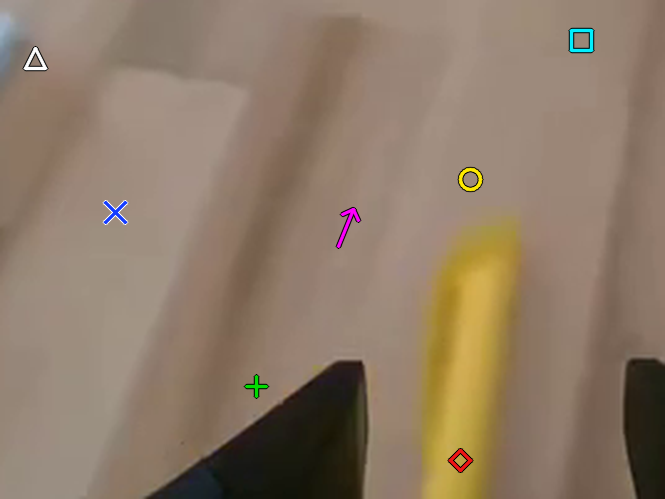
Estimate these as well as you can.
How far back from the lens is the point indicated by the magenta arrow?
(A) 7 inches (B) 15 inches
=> A
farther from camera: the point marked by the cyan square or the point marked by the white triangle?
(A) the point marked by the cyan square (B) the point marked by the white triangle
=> B
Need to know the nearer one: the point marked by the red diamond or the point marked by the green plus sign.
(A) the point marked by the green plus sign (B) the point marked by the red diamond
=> B
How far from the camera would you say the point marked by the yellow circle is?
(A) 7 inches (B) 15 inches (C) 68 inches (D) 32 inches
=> A
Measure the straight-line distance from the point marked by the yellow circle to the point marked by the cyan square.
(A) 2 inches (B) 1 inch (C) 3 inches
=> A
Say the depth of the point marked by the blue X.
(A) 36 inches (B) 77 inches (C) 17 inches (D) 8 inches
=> D
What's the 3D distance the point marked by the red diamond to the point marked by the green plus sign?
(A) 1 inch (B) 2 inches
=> B
